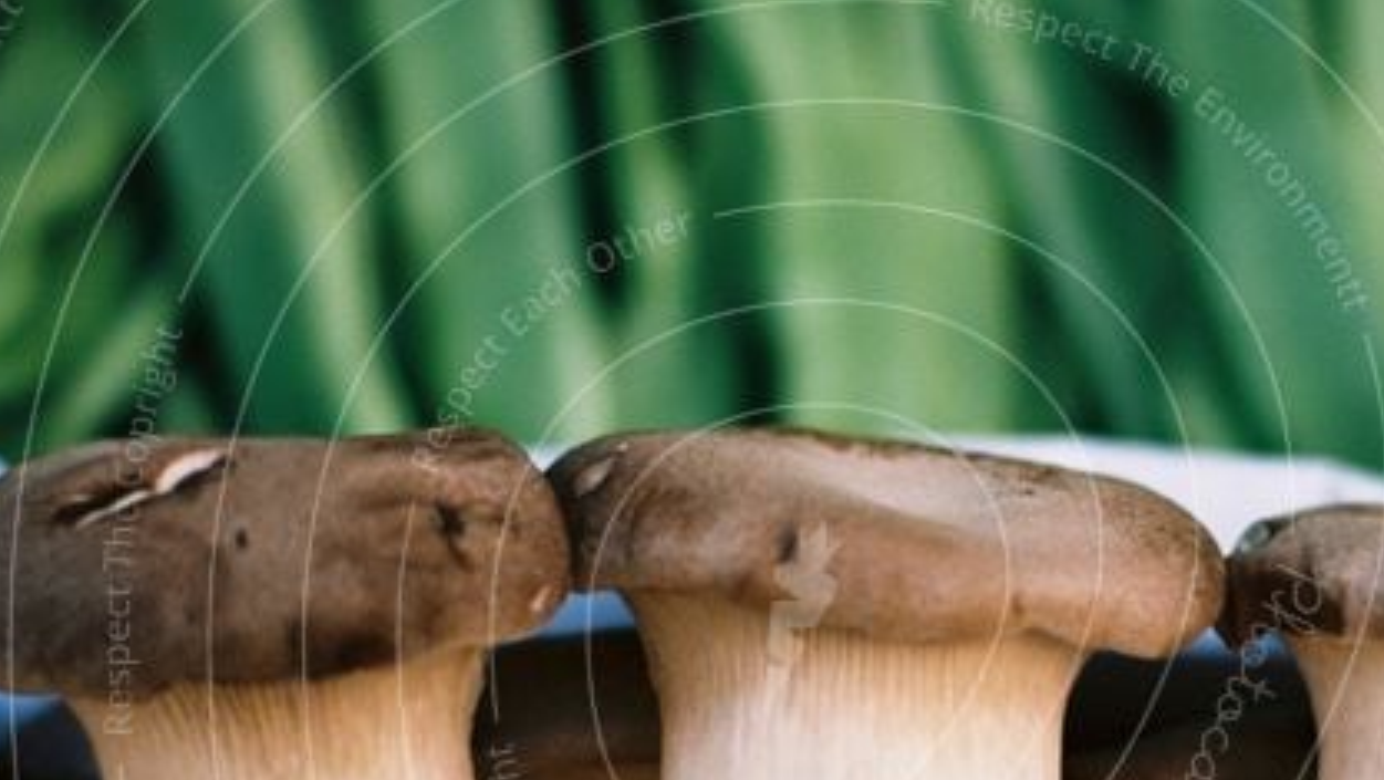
the brown mushroom cap at <891, 536> distance from viewpoint - 0.38 metres
measured distance the brown mushroom cap at <891, 536> to the spot at <1329, 698> - 0.05 metres
the spot at <1329, 698> camera distance - 0.41 metres
